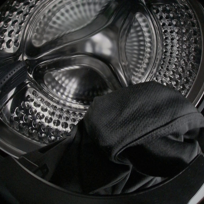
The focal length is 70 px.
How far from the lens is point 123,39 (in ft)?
0.476

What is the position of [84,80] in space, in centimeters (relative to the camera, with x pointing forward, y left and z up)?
(21.9, 5.8, 7.1)

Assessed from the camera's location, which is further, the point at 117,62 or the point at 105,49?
the point at 117,62

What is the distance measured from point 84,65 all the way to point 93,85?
7.4 centimetres

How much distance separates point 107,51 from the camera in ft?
0.549

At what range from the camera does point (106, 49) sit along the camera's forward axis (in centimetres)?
16.4

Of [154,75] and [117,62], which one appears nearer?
[117,62]

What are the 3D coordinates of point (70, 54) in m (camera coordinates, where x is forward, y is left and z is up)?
(0.157, 0.088, 0.132)

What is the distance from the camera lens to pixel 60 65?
173 millimetres

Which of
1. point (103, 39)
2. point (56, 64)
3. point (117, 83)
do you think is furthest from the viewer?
point (117, 83)

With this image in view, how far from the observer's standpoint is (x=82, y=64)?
0.185 meters

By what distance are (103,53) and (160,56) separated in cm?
24.4

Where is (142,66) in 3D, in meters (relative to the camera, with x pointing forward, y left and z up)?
(0.242, -0.167, 0.150)

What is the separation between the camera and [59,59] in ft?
0.530

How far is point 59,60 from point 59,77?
2.09 inches

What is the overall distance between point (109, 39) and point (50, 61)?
18.1 centimetres

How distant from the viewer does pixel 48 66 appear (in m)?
0.166

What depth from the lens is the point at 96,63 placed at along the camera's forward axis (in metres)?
0.189

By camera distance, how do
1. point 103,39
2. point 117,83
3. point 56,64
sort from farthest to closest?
point 117,83 → point 56,64 → point 103,39

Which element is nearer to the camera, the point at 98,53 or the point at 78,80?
the point at 98,53

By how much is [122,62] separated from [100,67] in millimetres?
74

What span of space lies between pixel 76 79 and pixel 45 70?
10.8cm

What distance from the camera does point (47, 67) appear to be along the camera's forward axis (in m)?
0.166
